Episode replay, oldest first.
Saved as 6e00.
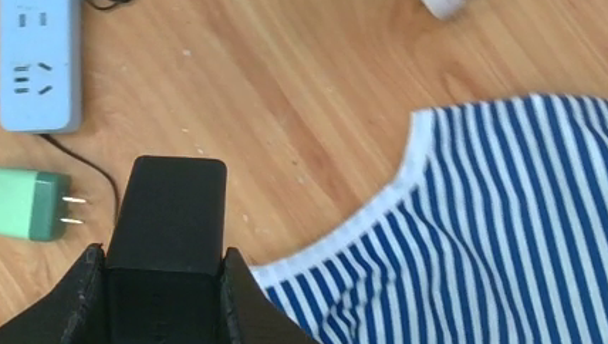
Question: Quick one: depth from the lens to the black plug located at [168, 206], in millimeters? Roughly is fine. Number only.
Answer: 141

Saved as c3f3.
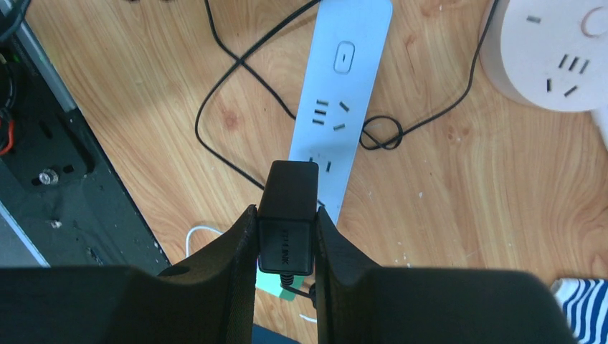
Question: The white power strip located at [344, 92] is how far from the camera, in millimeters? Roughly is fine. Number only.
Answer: 197

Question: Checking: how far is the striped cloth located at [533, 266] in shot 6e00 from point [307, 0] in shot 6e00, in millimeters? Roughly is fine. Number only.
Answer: 201

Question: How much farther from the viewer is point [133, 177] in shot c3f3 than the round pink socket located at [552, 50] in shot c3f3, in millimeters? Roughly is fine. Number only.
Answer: 89

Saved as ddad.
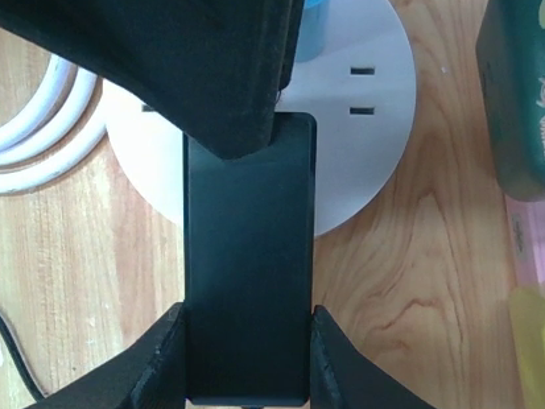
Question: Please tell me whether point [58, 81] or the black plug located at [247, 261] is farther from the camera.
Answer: point [58, 81]

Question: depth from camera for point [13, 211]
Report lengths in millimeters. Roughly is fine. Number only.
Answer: 212

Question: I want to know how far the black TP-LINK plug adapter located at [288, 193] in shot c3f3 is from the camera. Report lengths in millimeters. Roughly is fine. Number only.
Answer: 138

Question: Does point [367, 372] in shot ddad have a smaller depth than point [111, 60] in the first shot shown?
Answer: yep

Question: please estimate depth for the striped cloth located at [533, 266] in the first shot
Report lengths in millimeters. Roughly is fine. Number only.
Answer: 370

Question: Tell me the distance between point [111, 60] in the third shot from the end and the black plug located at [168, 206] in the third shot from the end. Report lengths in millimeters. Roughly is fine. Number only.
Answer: 256

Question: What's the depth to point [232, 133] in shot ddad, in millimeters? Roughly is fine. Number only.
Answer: 114

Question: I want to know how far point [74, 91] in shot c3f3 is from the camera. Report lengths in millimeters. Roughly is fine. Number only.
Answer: 244

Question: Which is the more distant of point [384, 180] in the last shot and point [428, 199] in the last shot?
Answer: point [428, 199] in the last shot

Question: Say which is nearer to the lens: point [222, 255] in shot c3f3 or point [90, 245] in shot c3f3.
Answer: point [222, 255] in shot c3f3

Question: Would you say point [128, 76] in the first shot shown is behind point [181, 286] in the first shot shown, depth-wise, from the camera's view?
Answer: yep

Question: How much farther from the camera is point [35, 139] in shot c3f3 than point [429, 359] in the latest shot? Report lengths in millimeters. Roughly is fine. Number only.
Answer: 48

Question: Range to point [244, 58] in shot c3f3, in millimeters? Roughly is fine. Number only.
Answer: 222

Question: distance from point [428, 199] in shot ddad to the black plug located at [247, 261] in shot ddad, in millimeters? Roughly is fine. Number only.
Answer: 99

